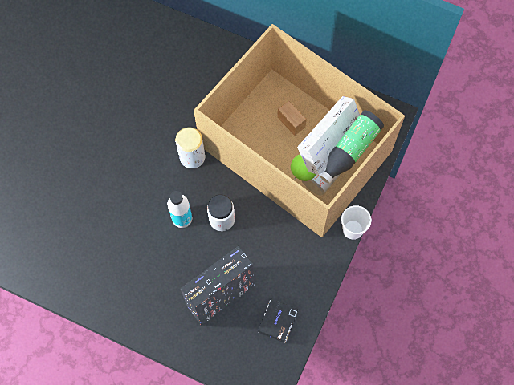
Now find how far the box at pixel x=328, y=135 is from the spot at x=275, y=77. Round it.
0.3 m.
Now find how far the can at pixel x=190, y=147 is from the spot at x=348, y=99. Round it.
0.4 m.
Now find how far the spot at x=309, y=188 is from the bottle at pixel x=352, y=145. Round it.
0.2 m.
Now find how far the spot at x=428, y=153 is from the spot at x=386, y=126. Round it.
0.9 m.
Now find how far the spot at x=476, y=286 is from the spot at x=208, y=184. Round it.
1.1 m.
I want to know how far the bottle at pixel x=352, y=145 is from the camera. Round it.
2.0 m.
Need depth of the box at pixel x=328, y=135 from the camera. Round it.
2.0 m.
Please tell me the depth of the can at pixel x=190, y=147 as seen from the camera. Round it.
2.1 m.
